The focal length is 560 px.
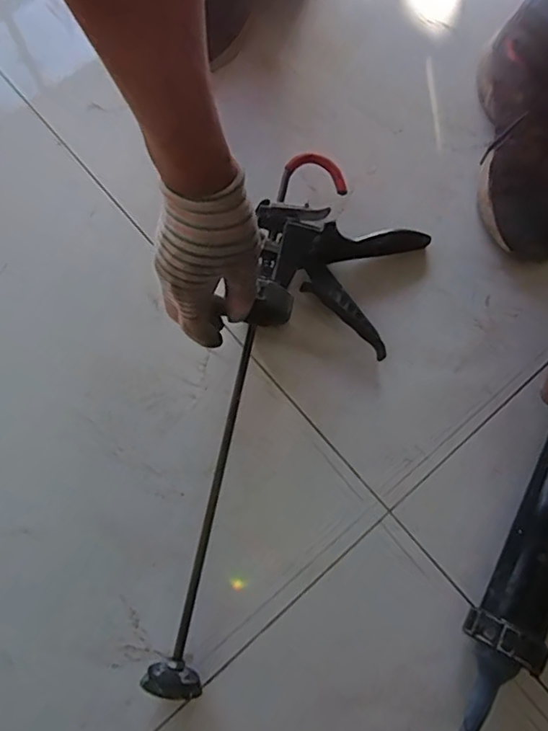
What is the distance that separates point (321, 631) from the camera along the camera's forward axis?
19.12 inches

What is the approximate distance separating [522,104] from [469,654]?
1.684 feet

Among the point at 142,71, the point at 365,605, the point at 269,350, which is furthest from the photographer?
the point at 269,350

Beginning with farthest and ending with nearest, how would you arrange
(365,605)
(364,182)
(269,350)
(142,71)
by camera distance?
(364,182) > (269,350) > (365,605) > (142,71)

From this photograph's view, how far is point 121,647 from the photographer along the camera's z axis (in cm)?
47.8

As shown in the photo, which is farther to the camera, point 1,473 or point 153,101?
point 1,473

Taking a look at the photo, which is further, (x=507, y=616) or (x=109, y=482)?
(x=109, y=482)

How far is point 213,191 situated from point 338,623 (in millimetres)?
374

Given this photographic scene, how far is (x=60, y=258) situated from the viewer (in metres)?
0.584

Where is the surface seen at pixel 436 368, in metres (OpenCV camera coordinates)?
(0.160, 0.003, 0.551)

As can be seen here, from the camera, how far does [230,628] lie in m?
0.478

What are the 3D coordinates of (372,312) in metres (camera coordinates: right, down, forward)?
(0.100, -0.054, 0.567)

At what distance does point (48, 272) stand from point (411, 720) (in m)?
0.531

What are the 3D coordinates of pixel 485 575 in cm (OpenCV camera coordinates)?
(18.1, 18.0, 47.8)

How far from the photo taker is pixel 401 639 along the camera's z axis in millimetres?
480

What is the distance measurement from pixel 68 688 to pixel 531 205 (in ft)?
2.027

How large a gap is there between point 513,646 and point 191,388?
0.343m

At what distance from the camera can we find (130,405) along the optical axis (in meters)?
0.539

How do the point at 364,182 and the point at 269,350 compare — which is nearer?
the point at 269,350

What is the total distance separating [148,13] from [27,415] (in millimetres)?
375

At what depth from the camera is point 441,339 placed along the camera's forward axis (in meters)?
0.560

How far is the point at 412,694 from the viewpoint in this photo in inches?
18.21

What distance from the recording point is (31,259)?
0.584 meters
